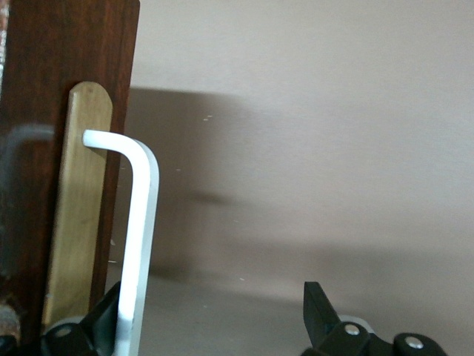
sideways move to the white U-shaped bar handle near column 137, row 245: 3.2 cm left
